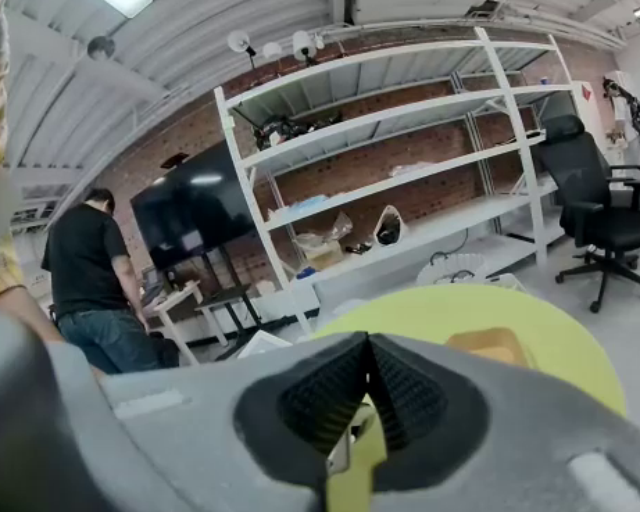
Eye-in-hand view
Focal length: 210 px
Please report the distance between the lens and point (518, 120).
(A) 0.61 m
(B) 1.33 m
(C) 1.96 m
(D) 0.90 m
D
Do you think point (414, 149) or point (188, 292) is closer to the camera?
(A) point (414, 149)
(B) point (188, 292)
A
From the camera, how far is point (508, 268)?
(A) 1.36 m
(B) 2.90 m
A
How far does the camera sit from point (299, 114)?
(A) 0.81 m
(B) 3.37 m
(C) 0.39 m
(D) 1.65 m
D
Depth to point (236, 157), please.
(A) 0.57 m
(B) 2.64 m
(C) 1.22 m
C
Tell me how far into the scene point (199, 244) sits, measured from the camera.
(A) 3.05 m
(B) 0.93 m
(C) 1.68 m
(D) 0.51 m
C
